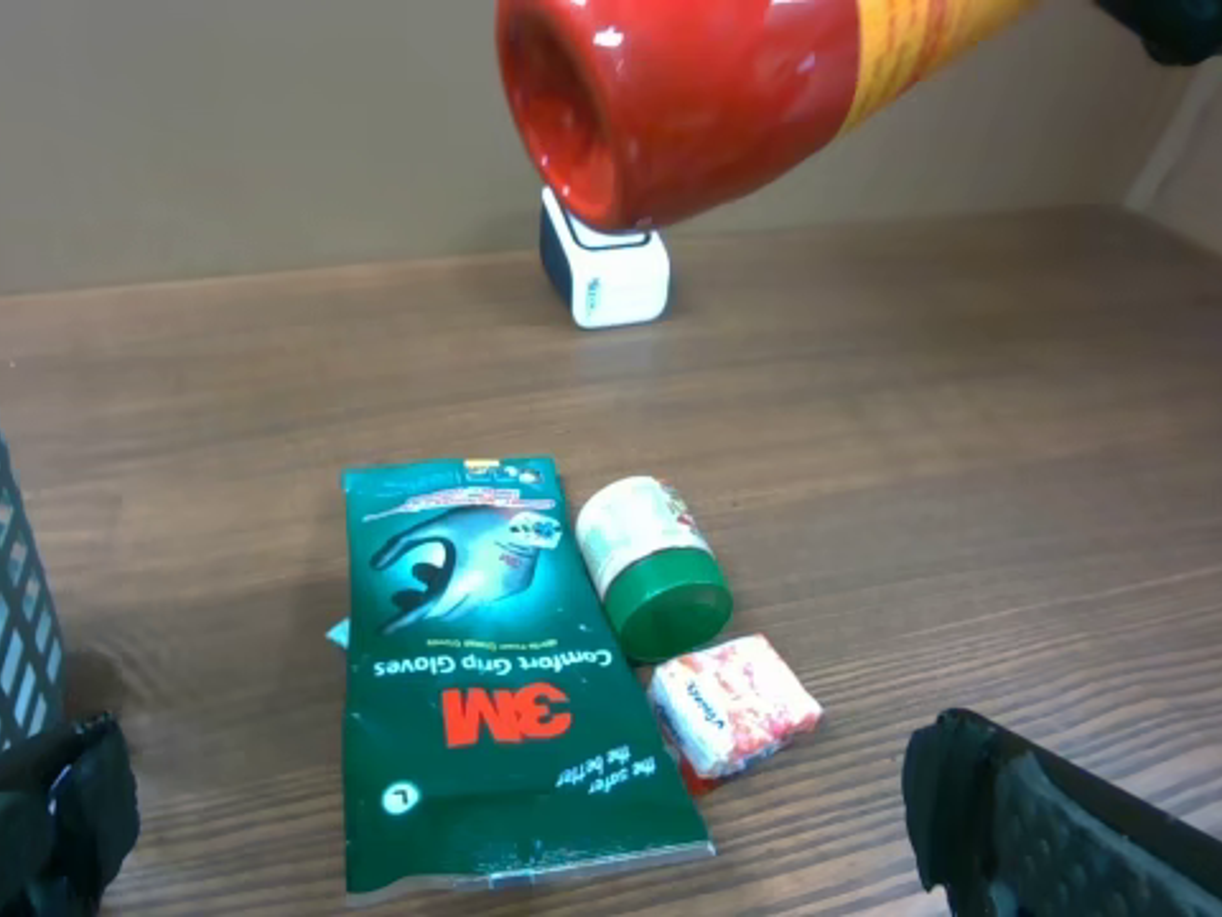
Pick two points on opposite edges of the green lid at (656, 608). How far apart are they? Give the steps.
Physical span ≈ 6.0 cm
Endpoints: (613, 628), (720, 581)
Apparent span = √((720 - 613)² + (628 - 581)²) = 117 px
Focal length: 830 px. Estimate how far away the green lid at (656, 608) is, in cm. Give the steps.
Distance = focal length × physical span / apparent span = 830 × 6.0 / 117 = 42.6 cm
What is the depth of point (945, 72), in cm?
82.0
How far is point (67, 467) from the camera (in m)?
0.55
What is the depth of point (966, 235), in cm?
90.0
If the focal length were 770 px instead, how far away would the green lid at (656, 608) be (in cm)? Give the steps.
Distance = focal length × physical span / apparent span = 770 × 6.0 / 117 = 39.5 cm
